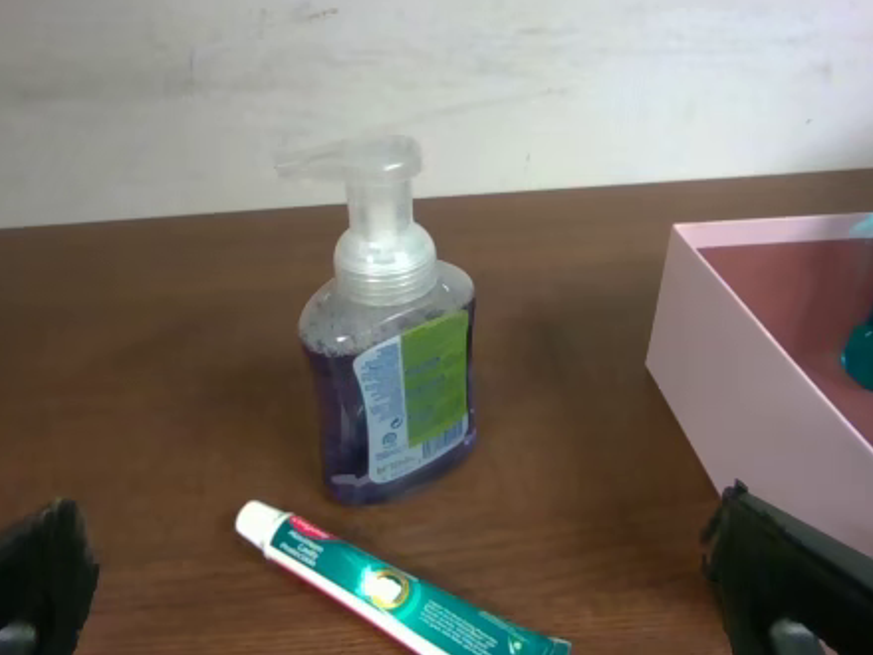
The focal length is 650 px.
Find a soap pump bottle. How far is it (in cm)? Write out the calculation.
Pixel: (389, 314)
Edge pixels: (301, 330), (472, 307)
Size in pixels = √((472 − 301)² + (330 − 307)²) = 173 px
Actual size ≈ 7.2 cm
Depth = focal length × actual size / size in pixels = 650 × 7.2 / 173 = 27.1 cm
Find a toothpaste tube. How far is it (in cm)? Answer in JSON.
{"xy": [425, 618], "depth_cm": 24.1}
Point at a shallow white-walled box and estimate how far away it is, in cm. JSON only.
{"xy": [772, 280], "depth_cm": 34.8}
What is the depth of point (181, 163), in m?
0.587
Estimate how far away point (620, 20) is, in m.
0.544
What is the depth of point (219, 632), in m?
0.256
